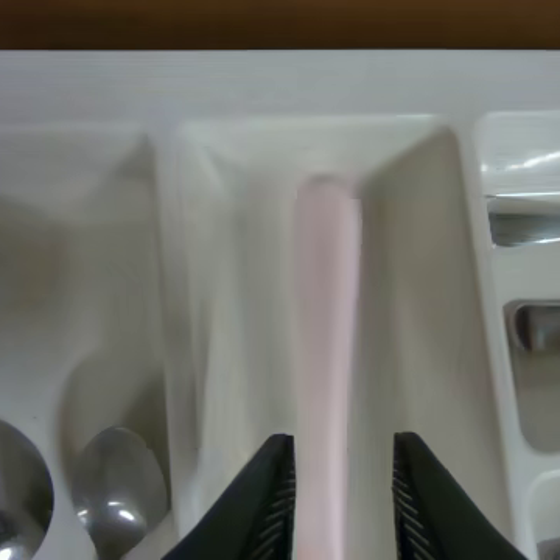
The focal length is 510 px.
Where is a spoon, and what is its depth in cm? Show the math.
Pixel: (117, 489)
Opposite edges: (77, 512), (159, 469)
Size in pixels = √((159 - 77)² + (512 - 469)²) = 93 px
True size ≈ 2.8 cm
Depth = focal length · true size / size in pixels = 510 · 2.8 / 93 = 15.4 cm
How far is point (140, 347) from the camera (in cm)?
16.6
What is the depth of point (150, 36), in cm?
19.0
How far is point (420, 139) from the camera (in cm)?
15.4
